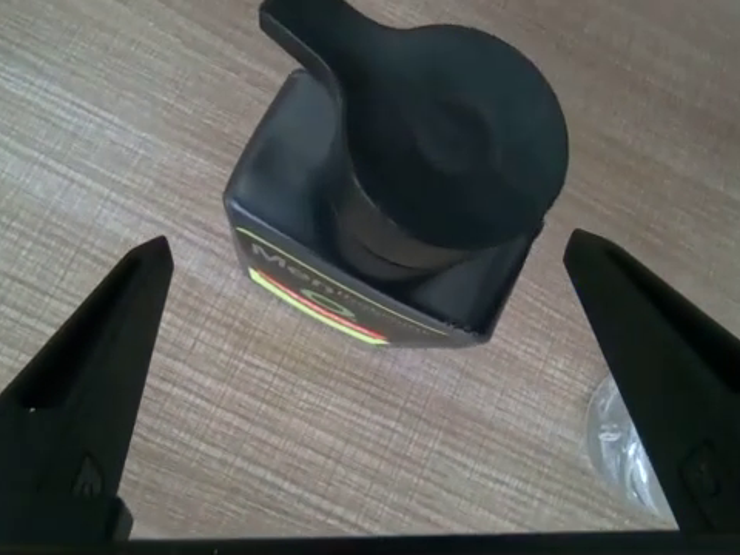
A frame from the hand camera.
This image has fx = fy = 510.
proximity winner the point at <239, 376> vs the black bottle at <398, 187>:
The black bottle at <398, 187>
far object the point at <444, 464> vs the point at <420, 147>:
The point at <444, 464>
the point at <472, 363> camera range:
203 mm
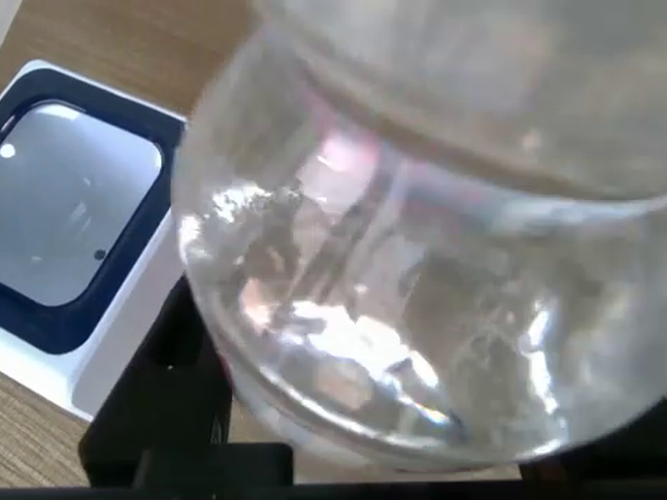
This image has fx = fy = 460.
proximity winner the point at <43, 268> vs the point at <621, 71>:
The point at <43, 268>
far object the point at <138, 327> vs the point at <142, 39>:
The point at <142, 39>
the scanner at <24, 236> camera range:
149 mm
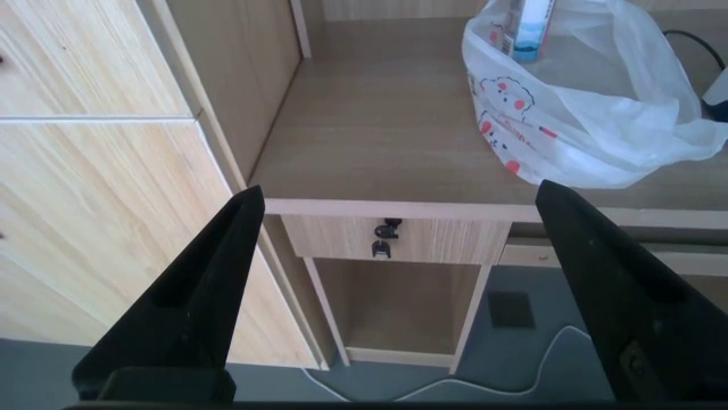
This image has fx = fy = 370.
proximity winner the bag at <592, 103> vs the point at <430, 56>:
The bag at <592, 103>
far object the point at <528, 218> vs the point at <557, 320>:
The point at <557, 320>
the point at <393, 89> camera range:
563 mm
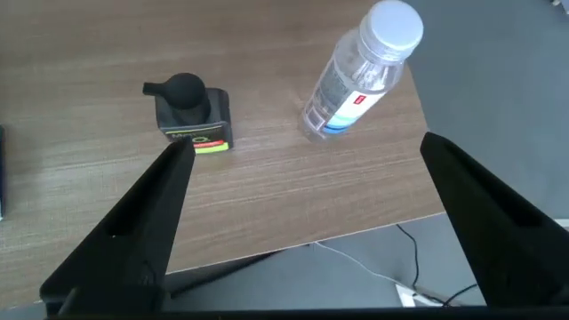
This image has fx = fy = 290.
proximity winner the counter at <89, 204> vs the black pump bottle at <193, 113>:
The black pump bottle
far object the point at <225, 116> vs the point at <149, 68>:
The point at <149, 68>
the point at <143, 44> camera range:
367 mm
